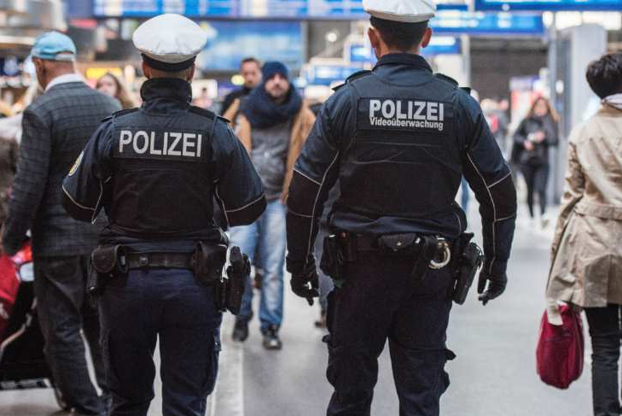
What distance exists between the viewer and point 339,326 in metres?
5.24

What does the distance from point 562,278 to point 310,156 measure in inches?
77.2

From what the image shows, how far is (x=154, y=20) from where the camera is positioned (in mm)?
5354

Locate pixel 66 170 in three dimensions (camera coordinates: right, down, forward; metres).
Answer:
(-1.05, -0.16, 7.10)

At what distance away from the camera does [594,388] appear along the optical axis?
6679 millimetres

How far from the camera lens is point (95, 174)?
5.28m

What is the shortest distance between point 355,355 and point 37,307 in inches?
108

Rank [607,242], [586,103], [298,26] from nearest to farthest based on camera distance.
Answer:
[607,242]
[586,103]
[298,26]

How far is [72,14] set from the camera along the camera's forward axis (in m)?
23.3

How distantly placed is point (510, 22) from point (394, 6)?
22.0m

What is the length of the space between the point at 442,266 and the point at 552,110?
17.4 m

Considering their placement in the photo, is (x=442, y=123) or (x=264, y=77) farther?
(x=264, y=77)

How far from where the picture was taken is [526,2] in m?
19.3

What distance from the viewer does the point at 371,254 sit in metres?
5.16

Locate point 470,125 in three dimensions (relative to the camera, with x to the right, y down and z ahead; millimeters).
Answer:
(500, -259, 5168)

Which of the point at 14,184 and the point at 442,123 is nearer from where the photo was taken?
the point at 442,123

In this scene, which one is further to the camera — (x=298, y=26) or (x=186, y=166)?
(x=298, y=26)

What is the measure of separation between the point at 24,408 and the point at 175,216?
3.49 m

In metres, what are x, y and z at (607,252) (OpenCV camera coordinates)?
(1.20, 0.18, 6.66)

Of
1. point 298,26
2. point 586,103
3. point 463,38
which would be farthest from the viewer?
point 298,26

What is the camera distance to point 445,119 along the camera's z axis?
16.8 feet

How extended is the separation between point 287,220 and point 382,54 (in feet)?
2.00

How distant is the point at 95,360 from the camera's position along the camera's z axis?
8214 millimetres
